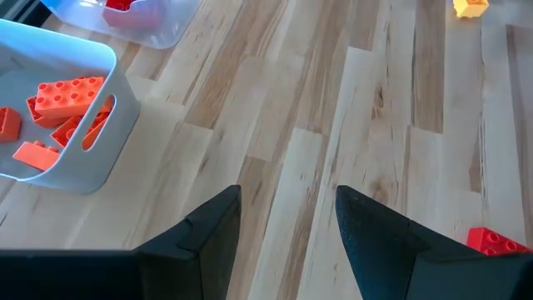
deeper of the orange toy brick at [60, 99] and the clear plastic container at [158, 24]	clear plastic container
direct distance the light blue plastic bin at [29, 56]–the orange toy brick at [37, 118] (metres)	0.080
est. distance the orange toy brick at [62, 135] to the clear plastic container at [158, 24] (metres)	0.167
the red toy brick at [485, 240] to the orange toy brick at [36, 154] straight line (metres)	0.440
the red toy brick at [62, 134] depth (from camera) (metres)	0.278
